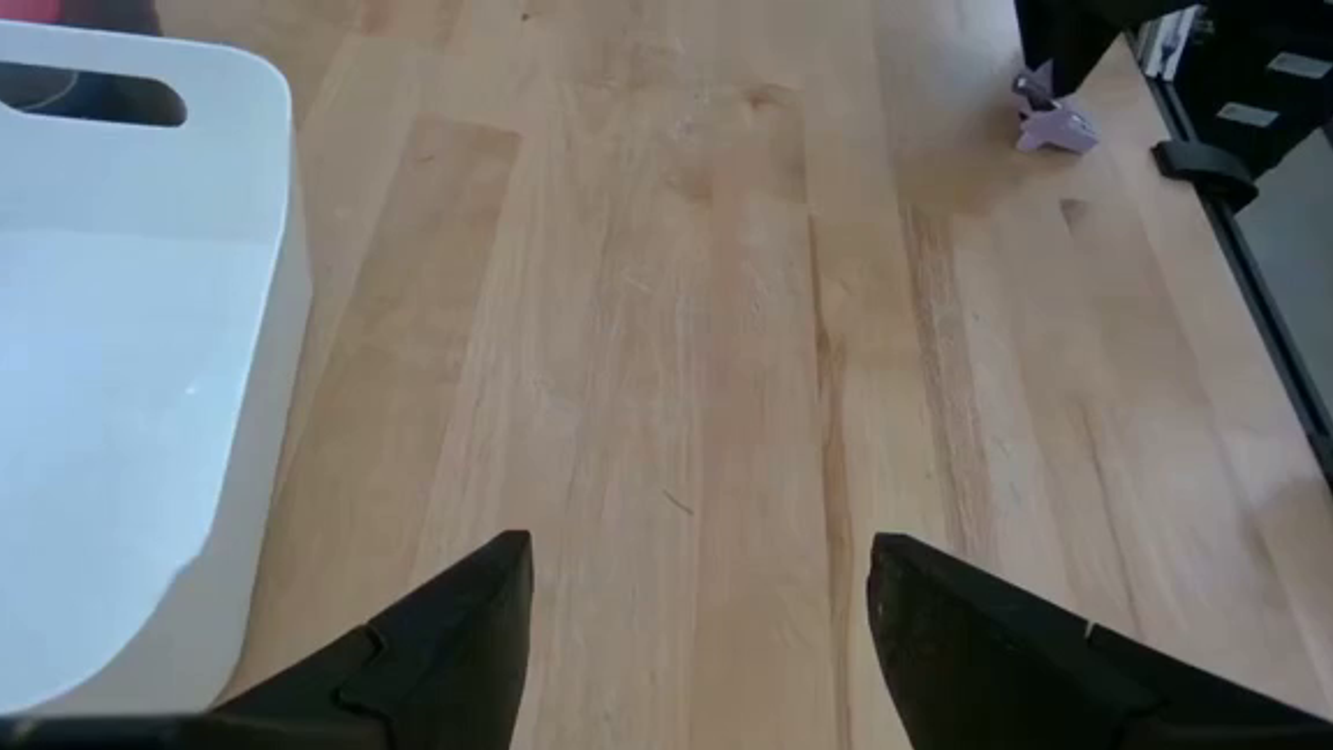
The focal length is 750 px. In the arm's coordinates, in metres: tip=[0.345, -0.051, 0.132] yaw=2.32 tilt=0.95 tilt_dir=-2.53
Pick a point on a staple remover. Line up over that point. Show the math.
Staple remover: pixel (1056, 116)
Spot straight below the gripper: (575, 743)
Gap right in the image ≈ 0.247 m
Gap up in the image ≈ 0.322 m
Image right, in the arm's axes = (cos(yaw), sin(yaw)) = (cos(2.32), sin(2.32)) = (-0.681, 0.732)
Image up, in the arm's axes = (-sin(yaw), cos(yaw)) = (-0.732, -0.681)
Move = gap right * image right + gap up * image up = 0.247 * (-0.681, 0.732) + 0.322 * (-0.732, -0.681) = (-0.404, -0.038) m
Goal = tip + move = (0.345, -0.051) + (-0.404, -0.038) = (-0.059, -0.089) m
Distance to move = sqrt((-0.404)^2 + (-0.038)^2) = 0.406 m
Lined up already (within 0.02 m)? 0.406 >= 0.02, so no
